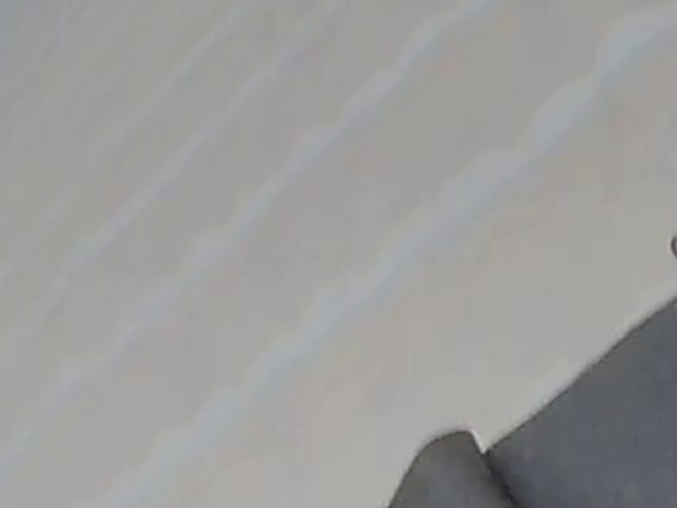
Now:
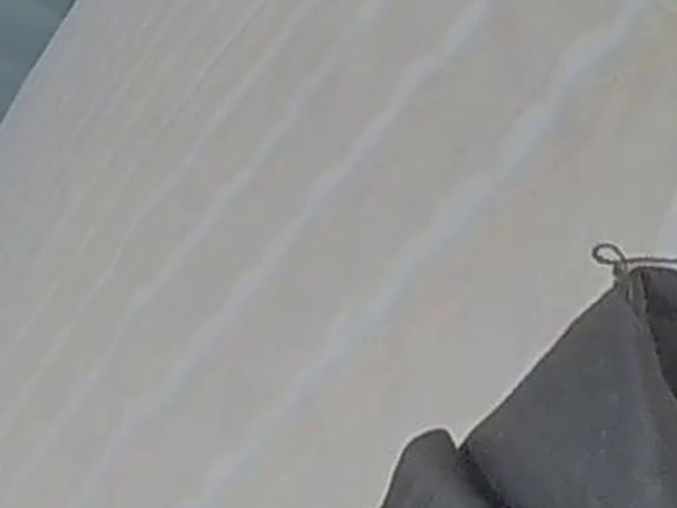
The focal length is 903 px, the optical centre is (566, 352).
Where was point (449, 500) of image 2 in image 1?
out of view
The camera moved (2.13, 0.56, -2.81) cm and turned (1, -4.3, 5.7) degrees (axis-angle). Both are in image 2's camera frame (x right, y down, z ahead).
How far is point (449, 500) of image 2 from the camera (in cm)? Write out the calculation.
Match in image 1: out of view, so can't triangulate
Depth by eye ~ 19.6 cm
